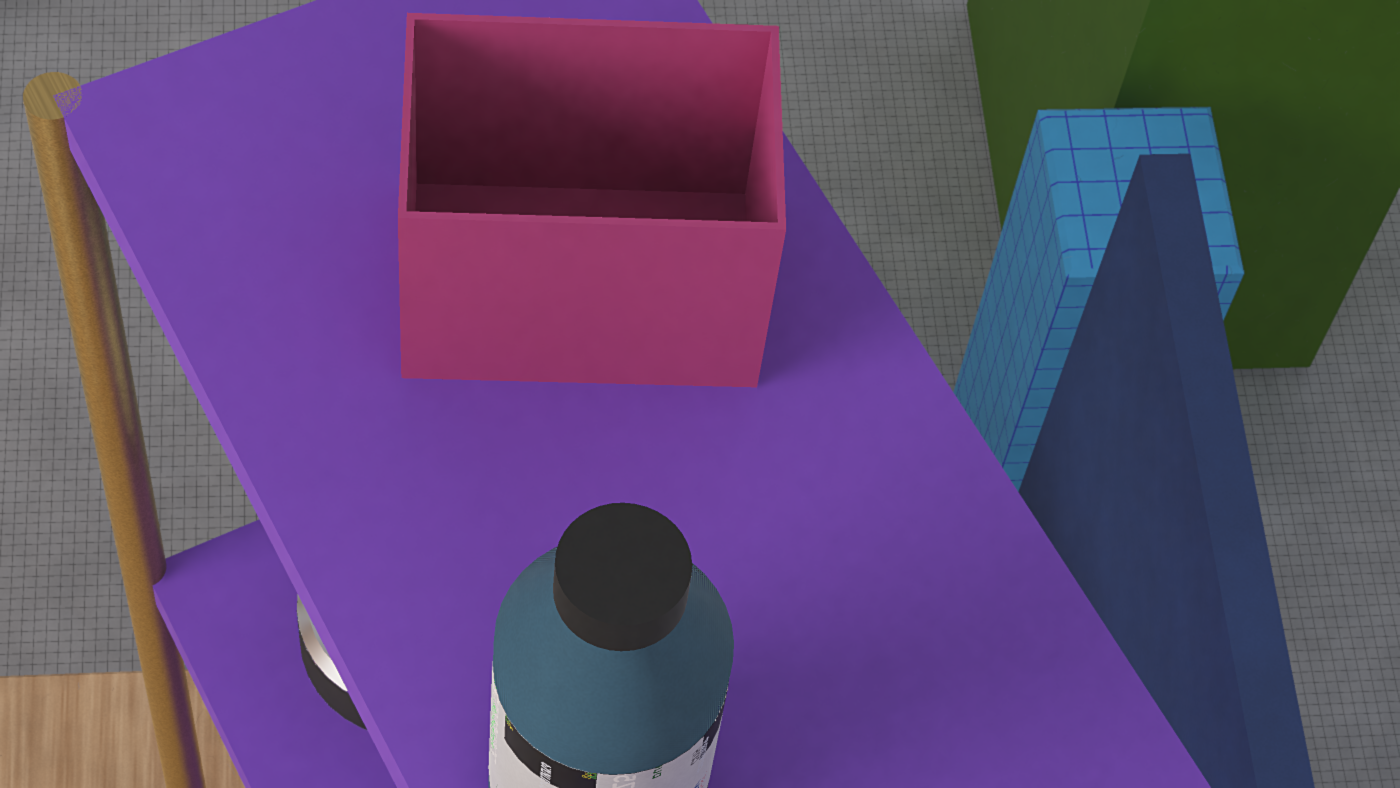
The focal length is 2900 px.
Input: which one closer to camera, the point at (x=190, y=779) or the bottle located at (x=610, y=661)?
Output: bottle located at (x=610, y=661)
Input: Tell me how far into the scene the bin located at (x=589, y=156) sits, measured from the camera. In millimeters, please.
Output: 820
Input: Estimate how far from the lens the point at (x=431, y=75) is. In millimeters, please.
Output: 786
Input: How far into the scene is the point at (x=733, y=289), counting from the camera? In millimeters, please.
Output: 764
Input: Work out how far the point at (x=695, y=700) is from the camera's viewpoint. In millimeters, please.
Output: 655
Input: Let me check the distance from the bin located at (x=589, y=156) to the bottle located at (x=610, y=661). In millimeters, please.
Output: 220
